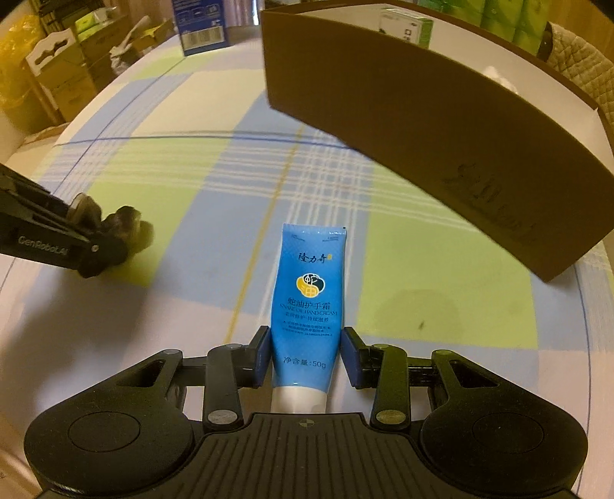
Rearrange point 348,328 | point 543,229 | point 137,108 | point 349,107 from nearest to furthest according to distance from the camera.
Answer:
point 348,328, point 543,229, point 349,107, point 137,108

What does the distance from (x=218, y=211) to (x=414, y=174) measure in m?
0.167

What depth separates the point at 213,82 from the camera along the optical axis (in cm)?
33.2

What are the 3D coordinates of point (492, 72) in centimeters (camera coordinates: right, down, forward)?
(21.8, -22.7, 22.6)

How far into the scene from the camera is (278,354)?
135mm

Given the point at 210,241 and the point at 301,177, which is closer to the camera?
the point at 210,241

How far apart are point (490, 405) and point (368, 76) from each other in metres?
0.219

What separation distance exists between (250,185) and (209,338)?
0.427 feet

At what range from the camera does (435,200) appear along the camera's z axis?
225 mm

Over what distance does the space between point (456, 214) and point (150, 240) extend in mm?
255

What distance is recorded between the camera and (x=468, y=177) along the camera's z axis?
186mm

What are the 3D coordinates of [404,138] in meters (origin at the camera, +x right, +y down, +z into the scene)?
(0.078, -0.102, 0.205)

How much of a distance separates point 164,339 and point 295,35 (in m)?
0.262

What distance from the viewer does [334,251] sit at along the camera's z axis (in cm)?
18.9

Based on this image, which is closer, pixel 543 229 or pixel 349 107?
pixel 543 229

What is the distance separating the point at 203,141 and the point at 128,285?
166mm

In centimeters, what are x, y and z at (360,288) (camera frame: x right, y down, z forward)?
(3.6, 1.5, 18.7)

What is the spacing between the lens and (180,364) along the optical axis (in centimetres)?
8.3

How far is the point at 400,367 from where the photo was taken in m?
0.081

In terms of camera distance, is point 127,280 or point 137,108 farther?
point 137,108

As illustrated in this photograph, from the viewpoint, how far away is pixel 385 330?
173 millimetres

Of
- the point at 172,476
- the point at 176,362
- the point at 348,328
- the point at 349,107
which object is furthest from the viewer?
the point at 349,107

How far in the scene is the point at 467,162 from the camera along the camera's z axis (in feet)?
0.582
